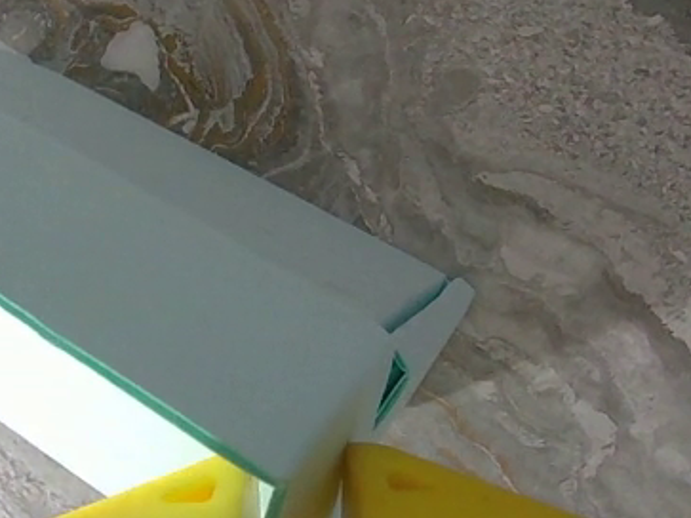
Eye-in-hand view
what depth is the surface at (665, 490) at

around 0.193 meters

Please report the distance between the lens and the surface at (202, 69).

around 0.214 meters

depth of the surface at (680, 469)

around 0.191 meters

